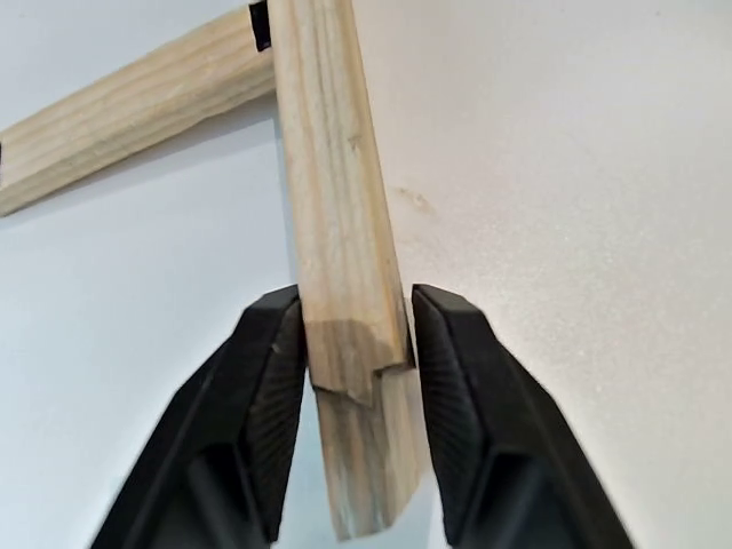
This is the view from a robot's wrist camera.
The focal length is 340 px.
Prompt: If you measured straight from the point at [533, 302] to the point at [239, 116] with a ruler, what would you get? Round it.
Response: Around 0.12 metres

Prompt: For the point at [239, 116] and the point at [308, 270], whose distance to the camera is larger?
Response: The point at [239, 116]

Prompt: What distance is the point at [654, 293] from the camera at? Round it.
Response: Around 0.10 metres

Prompt: Check whether the distance from the camera to the point at [364, 379] exceeds 0.05 metres. True or false?
Response: True

Prompt: Camera distance of the point at [261, 50]? Round it.
Response: Around 0.11 metres

